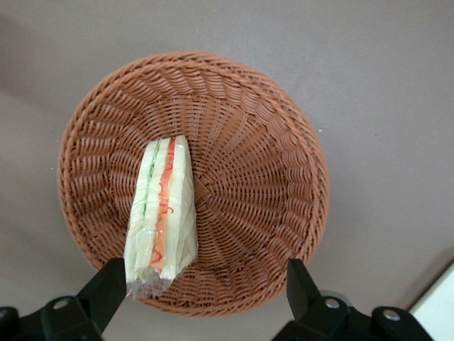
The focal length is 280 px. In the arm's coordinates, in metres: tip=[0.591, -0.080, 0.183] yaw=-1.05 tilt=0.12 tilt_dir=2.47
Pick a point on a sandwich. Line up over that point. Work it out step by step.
Sandwich: pixel (161, 212)
Going straight down, the gripper lands at: (232, 190)
Error right in the picture ≈ -0.061 m
Error up in the picture ≈ -0.003 m
Picture right, in the arm's axes = (cos(yaw), sin(yaw)) = (cos(-1.05), sin(-1.05)) = (0.498, -0.867)
Picture up, in the arm's axes = (-sin(yaw), cos(yaw)) = (0.867, 0.498)
Move = error right × picture right + error up × picture up = -0.061 × (0.498, -0.867) + (-0.003) × (0.867, 0.498) = (-0.033, 0.051) m
Target = tip + move = (0.591, -0.080) + (-0.033, 0.051) = (0.558, -0.029) m
Distance to move = √((-0.033)² + 0.051²) = 0.061 m
Lined up to begin with (within 0.02 m)? 0.061 ≥ 0.02, so no
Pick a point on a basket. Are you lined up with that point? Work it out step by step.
Basket: pixel (249, 127)
Going straight down, the gripper lands at: (232, 190)
Error right in the picture ≈ 0.018 m
Error up in the picture ≈ 0.072 m
Picture right, in the arm's axes = (cos(yaw), sin(yaw)) = (cos(-1.05), sin(-1.05)) = (0.498, -0.867)
Picture up, in the arm's axes = (-sin(yaw), cos(yaw)) = (0.867, 0.498)
Move = error right × picture right + error up × picture up = 0.018 × (0.498, -0.867) + 0.072 × (0.867, 0.498) = (0.071, 0.020) m
Target = tip + move = (0.591, -0.080) + (0.071, 0.020) = (0.662, -0.060) m
Distance to move = √(0.071² + 0.020²) = 0.074 m
Lined up (within 0.02 m)? 0.074 ≥ 0.02, so no
